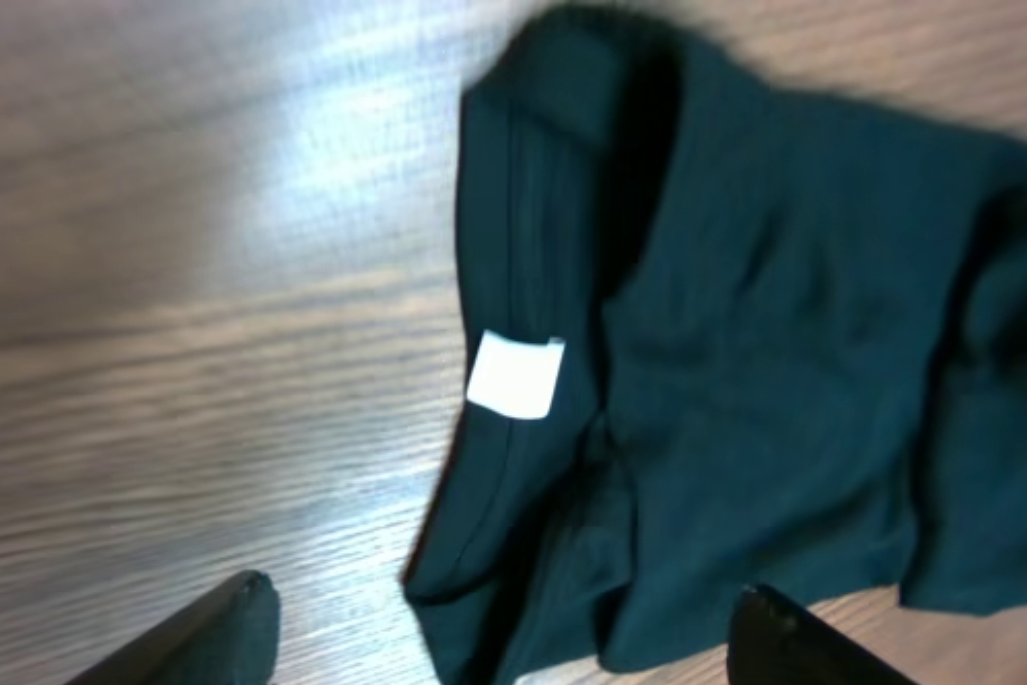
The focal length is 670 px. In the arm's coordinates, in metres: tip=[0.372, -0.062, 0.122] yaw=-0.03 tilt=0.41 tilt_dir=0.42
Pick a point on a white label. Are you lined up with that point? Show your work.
White label: pixel (513, 373)
Spot straight below the gripper: (355, 366)
Error right in the picture ≈ 0.053 m
Error up in the picture ≈ -0.006 m
Picture right, in the arm's axes = (cos(yaw), sin(yaw)) = (cos(-0.03), sin(-0.03)) = (1.000, -0.030)
Picture up, in the arm's axes = (-sin(yaw), cos(yaw)) = (0.030, 1.000)
Move = error right · picture right + error up · picture up = 0.053 · (1.000, -0.030) + (-0.006) · (0.030, 1.000) = (0.053, -0.008) m
Target = tip + move = (0.372, -0.062) + (0.053, -0.008) = (0.425, -0.070) m
Distance to move = √(0.053² + (-0.008)²) = 0.054 m
Lined up (within 0.02 m)? 0.054 ≥ 0.02, so no
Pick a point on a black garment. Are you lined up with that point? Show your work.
Black garment: pixel (801, 258)
Spot straight below the gripper: (355, 366)
Error right in the picture ≈ 0.176 m
Error up in the picture ≈ 0.029 m
Picture right, in the arm's axes = (cos(yaw), sin(yaw)) = (cos(-0.03), sin(-0.03)) = (1.000, -0.030)
Picture up, in the arm's axes = (-sin(yaw), cos(yaw)) = (0.030, 1.000)
Move = error right · picture right + error up · picture up = 0.176 · (1.000, -0.030) + 0.029 · (0.030, 1.000) = (0.177, 0.024) m
Target = tip + move = (0.372, -0.062) + (0.177, 0.024) = (0.549, -0.038) m
Distance to move = √(0.177² + 0.024²) = 0.179 m
Lined up (within 0.02 m)? 0.179 ≥ 0.02, so no
